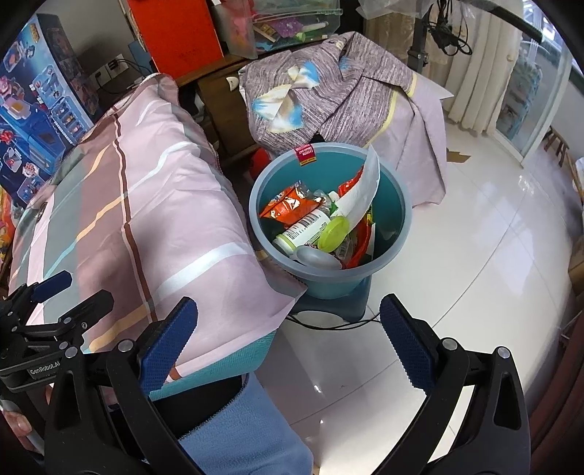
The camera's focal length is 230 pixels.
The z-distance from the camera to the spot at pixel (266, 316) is 189 mm.
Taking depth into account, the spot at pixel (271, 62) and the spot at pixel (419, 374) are 555 mm apart.
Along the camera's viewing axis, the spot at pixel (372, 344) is 579 mm out.
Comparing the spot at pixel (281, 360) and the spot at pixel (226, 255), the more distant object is the spot at pixel (281, 360).
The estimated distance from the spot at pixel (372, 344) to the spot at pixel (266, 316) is 535 mm.
